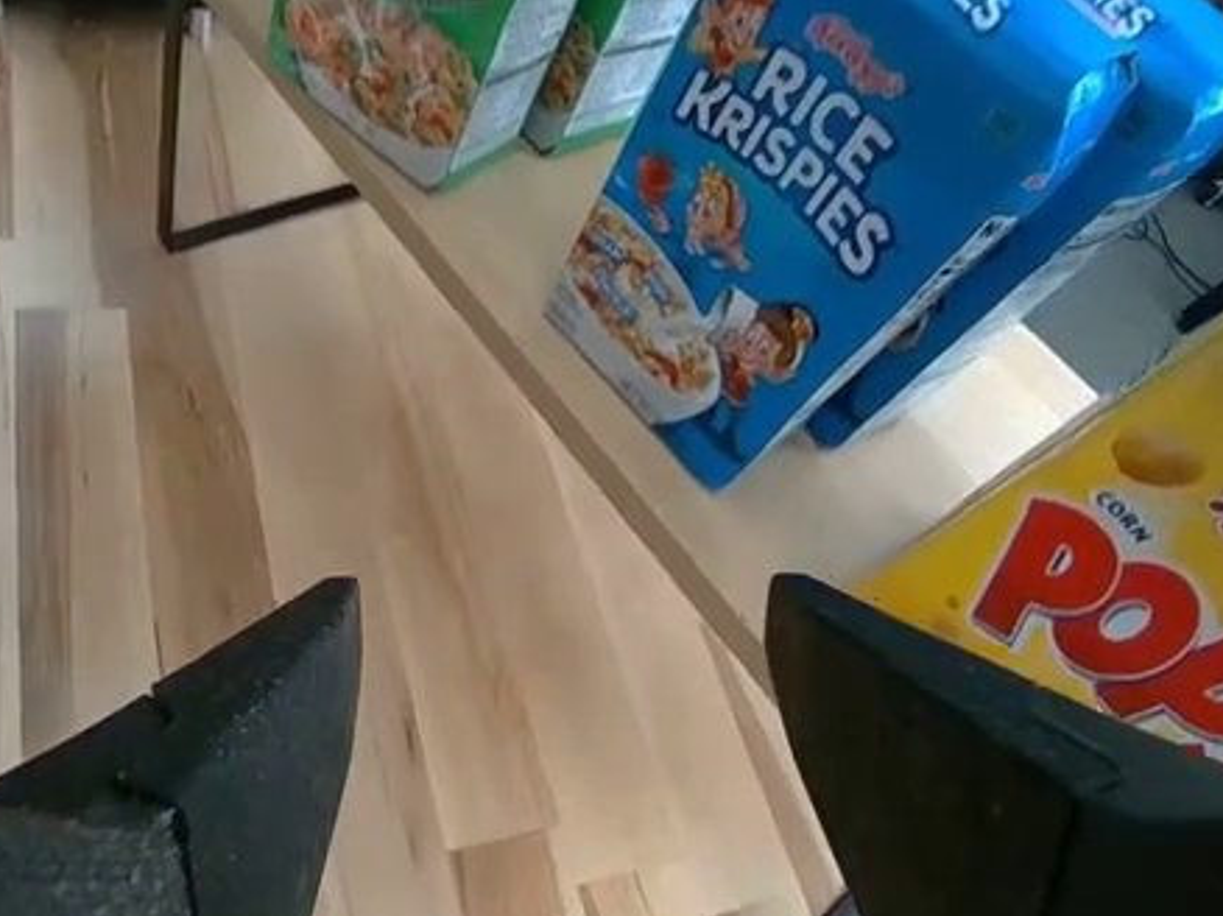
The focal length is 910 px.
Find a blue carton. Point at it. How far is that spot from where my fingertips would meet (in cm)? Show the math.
Where the fingertips would meet: at (577, 612), depth ≈ 10.9 cm
Blue carton: at (892, 93), depth ≈ 16.8 cm
Ahead = object depth - fingertip depth = 16.8 - 10.9 = 5.9 cm
Right of the fingertips ≈ 6.4 cm
Down from the fingertips ≈ -8.6 cm
Distance = √(ahead² + right² + down²) = √(5.9² + 6.4² + (-8.6)²) = 12.2 cm
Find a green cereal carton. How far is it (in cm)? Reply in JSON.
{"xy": [420, 34], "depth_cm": 24.4}
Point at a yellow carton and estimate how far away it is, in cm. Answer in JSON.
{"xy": [1146, 571], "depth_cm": 14.9}
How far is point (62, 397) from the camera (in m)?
0.366
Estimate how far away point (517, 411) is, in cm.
43.4
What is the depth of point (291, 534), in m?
0.364
